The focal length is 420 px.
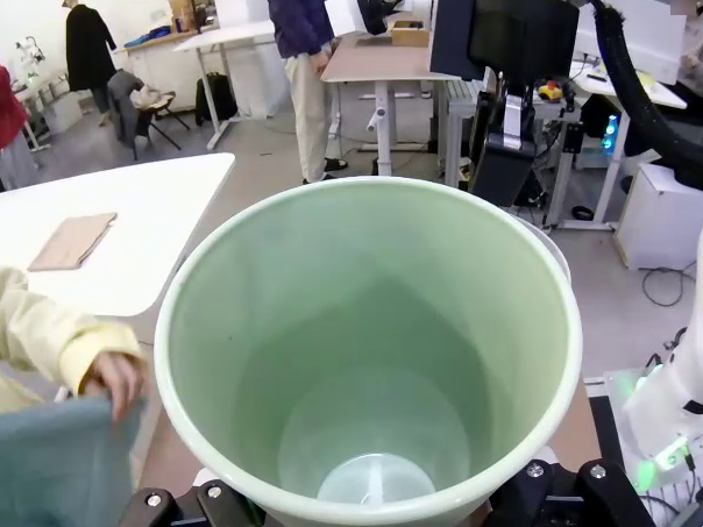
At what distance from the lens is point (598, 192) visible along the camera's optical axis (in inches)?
92.77

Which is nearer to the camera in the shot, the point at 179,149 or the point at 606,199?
the point at 606,199

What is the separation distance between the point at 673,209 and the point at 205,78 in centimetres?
336.9

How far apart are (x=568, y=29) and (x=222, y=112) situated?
146.73 inches

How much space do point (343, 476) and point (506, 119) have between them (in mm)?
204

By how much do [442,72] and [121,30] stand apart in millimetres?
5233

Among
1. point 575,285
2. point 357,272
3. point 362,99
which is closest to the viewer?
point 357,272

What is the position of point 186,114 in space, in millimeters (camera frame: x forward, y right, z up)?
(3762, -1614, 1464)

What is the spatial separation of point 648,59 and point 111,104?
3611mm

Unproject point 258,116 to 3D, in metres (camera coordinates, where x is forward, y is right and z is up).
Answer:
(3.505, -0.812, 1.287)

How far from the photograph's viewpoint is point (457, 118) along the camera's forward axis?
1732mm

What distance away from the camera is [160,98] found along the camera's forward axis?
306.7cm

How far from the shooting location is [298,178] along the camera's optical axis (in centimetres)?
266.9

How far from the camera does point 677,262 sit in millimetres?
1757

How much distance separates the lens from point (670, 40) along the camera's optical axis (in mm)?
1221

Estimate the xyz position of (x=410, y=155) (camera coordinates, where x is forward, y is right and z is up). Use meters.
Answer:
(2.754, 0.392, 0.726)

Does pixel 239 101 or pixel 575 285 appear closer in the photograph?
pixel 575 285

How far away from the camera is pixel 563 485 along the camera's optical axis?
3.37 inches

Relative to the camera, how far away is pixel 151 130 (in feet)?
12.001

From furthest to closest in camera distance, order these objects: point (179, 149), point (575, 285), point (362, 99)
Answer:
point (362, 99) > point (179, 149) > point (575, 285)

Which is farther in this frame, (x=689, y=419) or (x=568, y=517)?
(x=689, y=419)

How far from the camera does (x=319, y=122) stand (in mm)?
2280

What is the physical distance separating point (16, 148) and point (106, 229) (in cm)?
277.2
